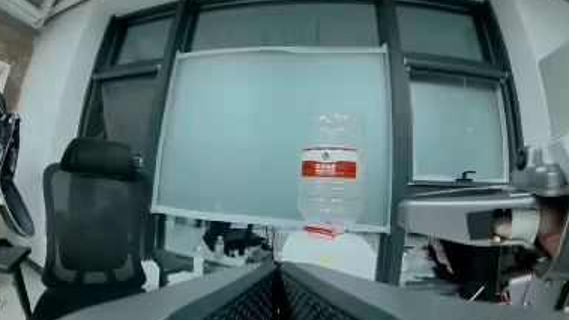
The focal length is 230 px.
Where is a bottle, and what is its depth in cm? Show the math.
Location: (334, 153)
Edge pixels: (329, 233), (332, 114)
Apparent span = sqrt((332 - 329)^2 + (233 - 114)^2) = 119 px
Actual span ≈ 39.7 cm
Depth = focal length * actual span / apparent span = 230 * 39.7 / 119 = 76.7 cm
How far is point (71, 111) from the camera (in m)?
1.570
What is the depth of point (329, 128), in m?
0.740
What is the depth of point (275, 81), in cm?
148.8
